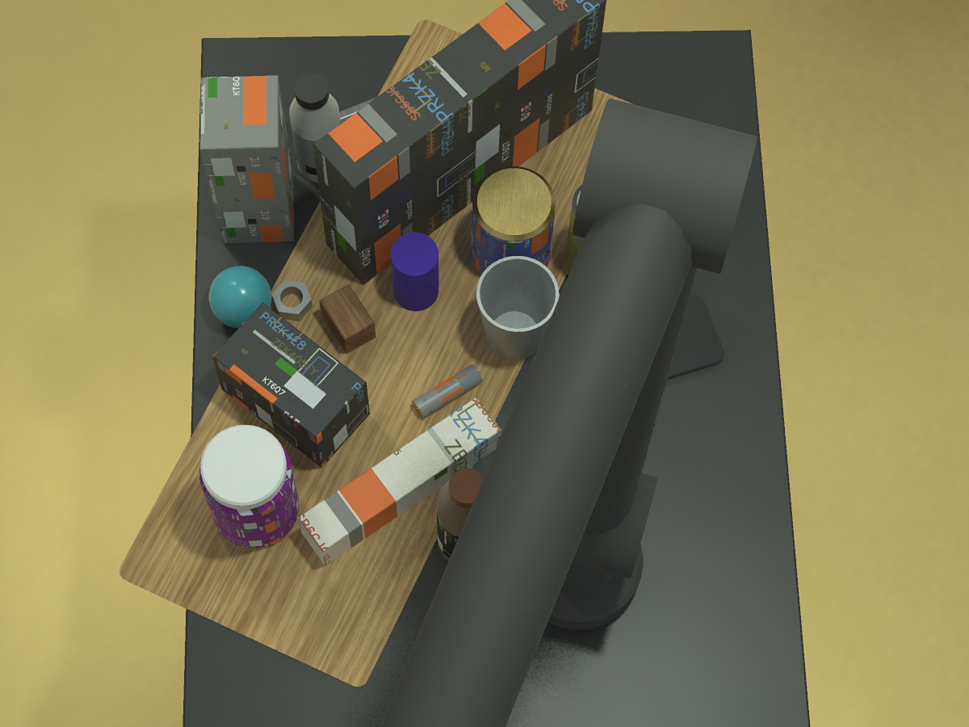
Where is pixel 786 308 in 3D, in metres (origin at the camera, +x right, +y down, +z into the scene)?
(0.407, -0.075, 2.753)

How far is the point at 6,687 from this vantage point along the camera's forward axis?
254.7 cm

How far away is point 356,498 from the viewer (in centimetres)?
177.6

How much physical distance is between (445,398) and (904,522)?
1004 mm

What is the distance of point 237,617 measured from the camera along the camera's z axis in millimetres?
1782

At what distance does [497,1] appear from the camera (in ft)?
9.58

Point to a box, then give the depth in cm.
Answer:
(455, 126), 176.3 cm

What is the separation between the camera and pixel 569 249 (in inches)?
72.98

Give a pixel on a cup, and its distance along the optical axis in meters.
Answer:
[516, 305], 1.879 meters

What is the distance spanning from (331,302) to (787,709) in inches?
21.34

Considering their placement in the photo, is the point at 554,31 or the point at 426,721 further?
the point at 554,31

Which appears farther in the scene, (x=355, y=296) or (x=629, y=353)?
(x=355, y=296)

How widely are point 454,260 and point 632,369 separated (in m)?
0.75

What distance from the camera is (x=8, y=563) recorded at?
8.548 feet

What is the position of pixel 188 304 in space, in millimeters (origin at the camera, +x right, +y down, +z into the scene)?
(-397, -80, 2741)

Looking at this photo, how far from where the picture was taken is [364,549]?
180.6 centimetres

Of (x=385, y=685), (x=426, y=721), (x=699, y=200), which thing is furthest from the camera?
(x=385, y=685)

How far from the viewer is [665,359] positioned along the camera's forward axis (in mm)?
1377

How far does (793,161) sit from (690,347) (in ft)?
3.36
